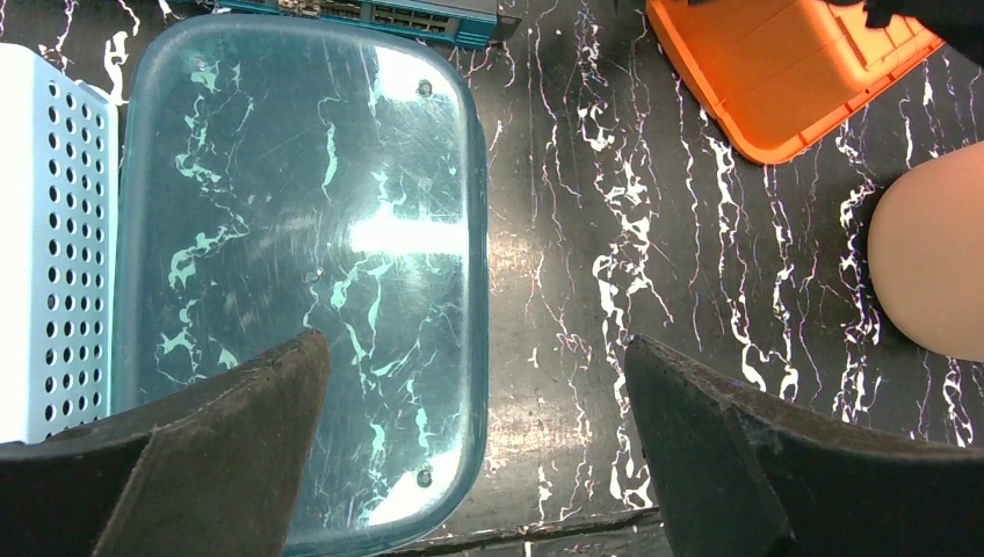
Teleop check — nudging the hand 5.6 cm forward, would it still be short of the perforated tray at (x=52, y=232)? yes
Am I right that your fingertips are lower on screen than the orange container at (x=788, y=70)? Yes.
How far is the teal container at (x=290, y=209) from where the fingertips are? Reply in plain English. Straight-line range from the fingertips to the teal container at (x=290, y=209): 26.6 cm.
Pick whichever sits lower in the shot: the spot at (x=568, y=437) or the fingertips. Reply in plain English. In the shot, the spot at (x=568, y=437) appears lower than the fingertips.
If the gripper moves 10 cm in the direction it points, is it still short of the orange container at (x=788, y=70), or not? yes
